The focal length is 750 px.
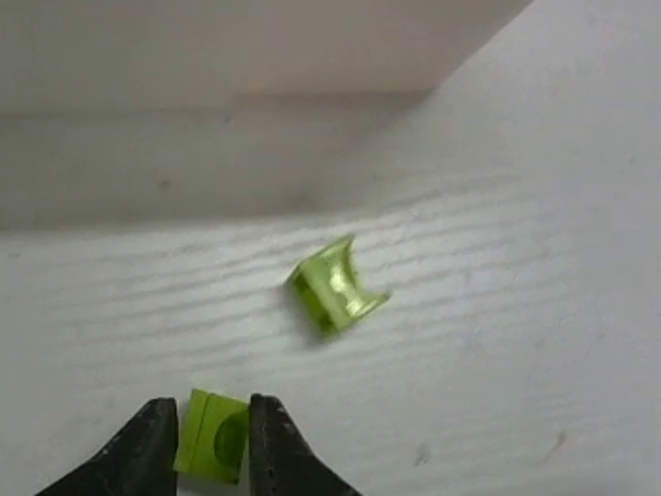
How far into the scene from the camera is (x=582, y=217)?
0.187 m

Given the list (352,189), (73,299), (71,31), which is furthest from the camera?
(352,189)

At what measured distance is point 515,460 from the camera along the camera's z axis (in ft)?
0.549

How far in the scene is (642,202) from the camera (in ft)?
0.627

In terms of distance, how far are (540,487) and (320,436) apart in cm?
5.1

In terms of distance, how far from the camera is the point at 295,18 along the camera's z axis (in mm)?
139

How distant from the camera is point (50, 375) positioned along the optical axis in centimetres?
15.1

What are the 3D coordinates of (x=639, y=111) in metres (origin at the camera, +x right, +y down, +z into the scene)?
(0.076, -0.033, 0.197)

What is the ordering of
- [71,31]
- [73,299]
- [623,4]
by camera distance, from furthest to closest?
[623,4], [73,299], [71,31]

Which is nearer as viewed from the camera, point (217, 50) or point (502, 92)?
point (217, 50)

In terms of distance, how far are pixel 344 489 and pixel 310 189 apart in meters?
0.092

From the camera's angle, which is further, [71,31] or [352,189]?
[352,189]

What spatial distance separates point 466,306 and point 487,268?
0.011 m

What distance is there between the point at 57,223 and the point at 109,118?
2.7 centimetres

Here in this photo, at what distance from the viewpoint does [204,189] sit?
0.169 meters

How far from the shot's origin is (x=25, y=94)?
0.155m

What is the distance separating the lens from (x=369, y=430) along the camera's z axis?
16.2cm

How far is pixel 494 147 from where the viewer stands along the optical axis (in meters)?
0.186

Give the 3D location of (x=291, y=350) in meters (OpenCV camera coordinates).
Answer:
(-0.009, 0.023, 0.163)

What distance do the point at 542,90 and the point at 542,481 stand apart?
94mm

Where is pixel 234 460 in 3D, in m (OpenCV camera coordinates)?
(-0.020, 0.043, 0.147)

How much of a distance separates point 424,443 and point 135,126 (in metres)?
0.096

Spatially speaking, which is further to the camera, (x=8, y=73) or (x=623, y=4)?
(x=623, y=4)
